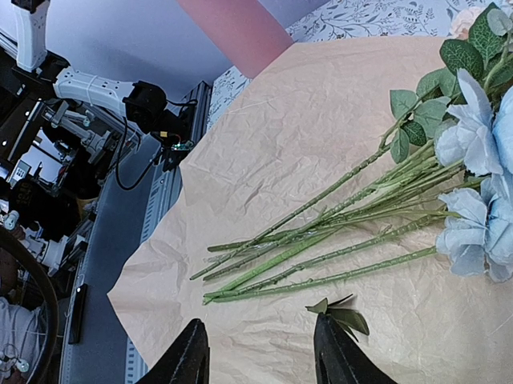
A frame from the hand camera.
Input: If the camera were rotated 180 degrees about its viewing axis, would the blue bloom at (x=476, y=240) appear to the left of the gripper?
Output: yes
Input: Viewed in portrait after a clockwise quarter-turn, does the blue bloom lie toward the top or bottom?
Output: bottom
